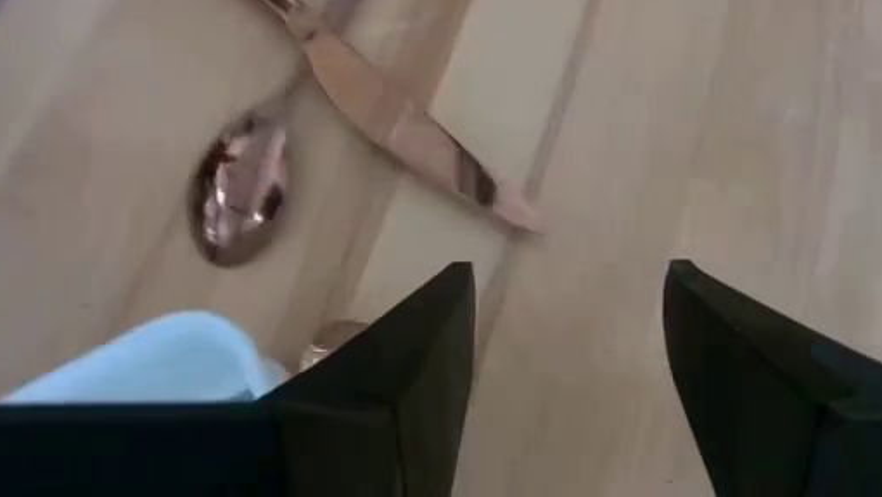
Question: To drag a selection box from the center of the knife at (341, 73) to the center of the spoon at (248, 182) in top-origin pixel coordinates, would the y displacement be negative or positive?
Answer: Positive

Question: Which of the gripper's sides, right or left, faces away from the knife at (341, 73) from the wrist camera's view?
Answer: Right

Question: Viewed upside down, would the knife at (341, 73) look higher in the photo than the spoon at (248, 182)?
Answer: No

Question: Which sideways error, right or left from the camera's view, does the gripper have when the knife at (341, 73) is the reference?
Answer: Right

Question: If someone wants the gripper to back off from the spoon at (248, 182), which way, right or left, should they move it in the camera's view?
Answer: Right

